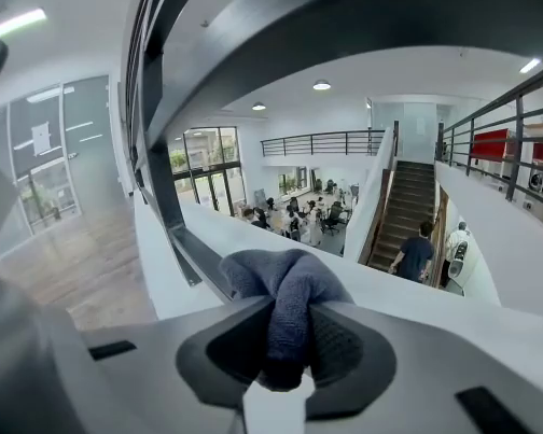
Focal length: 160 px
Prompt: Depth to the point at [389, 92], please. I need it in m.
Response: 3.89

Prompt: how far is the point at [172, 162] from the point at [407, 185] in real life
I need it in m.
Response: 8.60

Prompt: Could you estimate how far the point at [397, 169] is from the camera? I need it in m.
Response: 4.22

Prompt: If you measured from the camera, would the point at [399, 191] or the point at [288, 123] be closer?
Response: point at [399, 191]

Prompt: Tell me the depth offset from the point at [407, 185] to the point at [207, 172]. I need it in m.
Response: 3.59

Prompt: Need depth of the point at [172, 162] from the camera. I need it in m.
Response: 6.26

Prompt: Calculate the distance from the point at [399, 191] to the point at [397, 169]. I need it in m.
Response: 0.95

